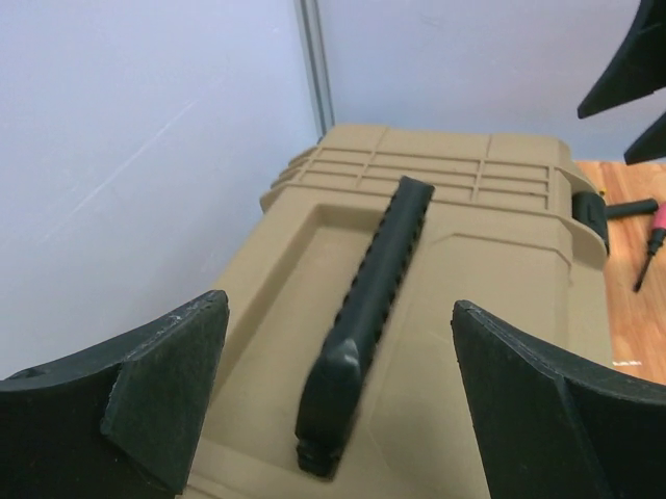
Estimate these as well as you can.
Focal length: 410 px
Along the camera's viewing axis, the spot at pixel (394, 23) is 62 centimeters out.
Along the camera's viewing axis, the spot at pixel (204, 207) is 44 centimeters out.
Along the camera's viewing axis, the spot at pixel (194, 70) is 40 centimeters out.
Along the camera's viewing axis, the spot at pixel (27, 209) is 25 centimeters out.
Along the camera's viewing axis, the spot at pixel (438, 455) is 16 centimeters out.
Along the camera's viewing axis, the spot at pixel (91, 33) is 29 centimeters out.
